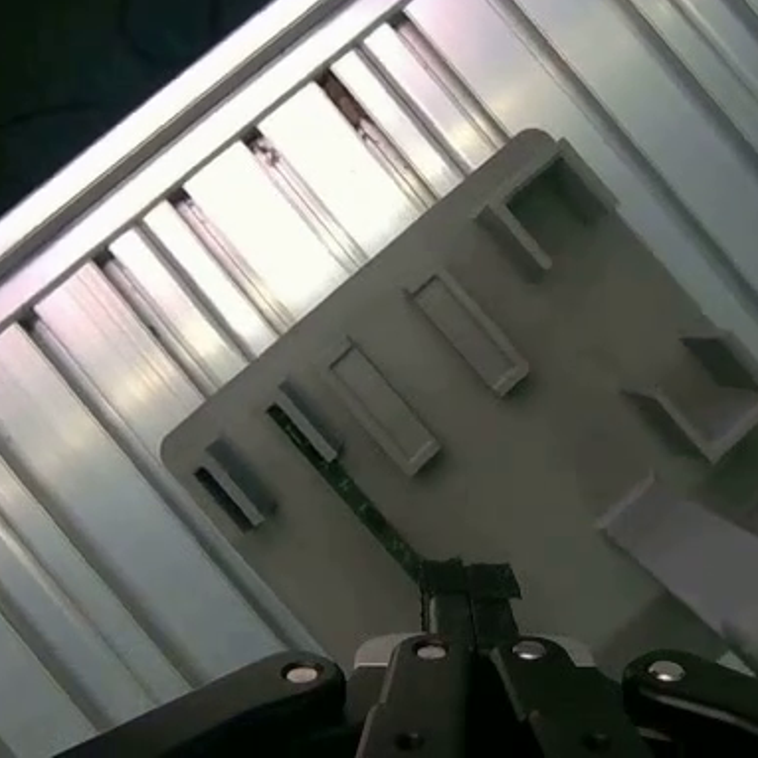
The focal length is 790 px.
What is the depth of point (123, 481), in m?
0.322
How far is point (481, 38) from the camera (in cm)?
33.4
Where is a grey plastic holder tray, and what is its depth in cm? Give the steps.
Position in the image: (517, 367)
Endpoints: (324, 644), (704, 317)
Size in the image = sqrt((704 - 324)^2 + (644 - 317)^2) = 501 px
True size ≈ 20.2 cm
Depth = focal length * true size / size in the image = 790 * 20.2 / 501 = 31.9 cm
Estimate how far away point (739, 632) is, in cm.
18.8
